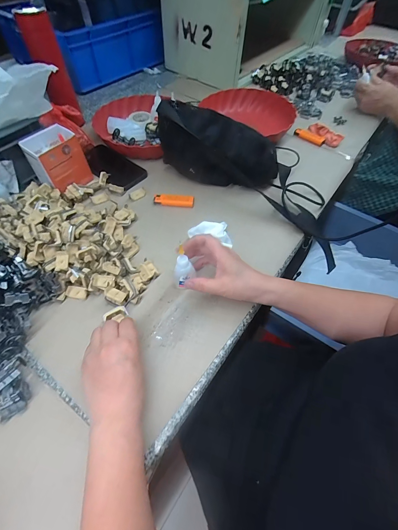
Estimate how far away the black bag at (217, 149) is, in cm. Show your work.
Opposite edges: (158, 133), (277, 166)
True size ≈ 25.9 cm
Size in pixels = √((277 - 158)² + (166 - 133)²) = 123 px
Focal length ≈ 250 px
Depth = focal length · true size / size in pixels = 250 · 25.9 / 123 = 52.6 cm
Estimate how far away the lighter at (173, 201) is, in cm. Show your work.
Opposite edges: (153, 198), (194, 202)
True size ≈ 8.3 cm
Size in pixels = √((194 - 153)² + (202 - 198)²) = 41 px
Depth = focal length · true size / size in pixels = 250 · 8.3 / 41 = 50.6 cm
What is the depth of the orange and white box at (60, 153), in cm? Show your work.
Opposite edges: (54, 124), (84, 185)
True size ≈ 13.6 cm
Size in pixels = √((84 - 54)² + (185 - 124)²) = 68 px
Depth = focal length · true size / size in pixels = 250 · 13.6 / 68 = 50.0 cm
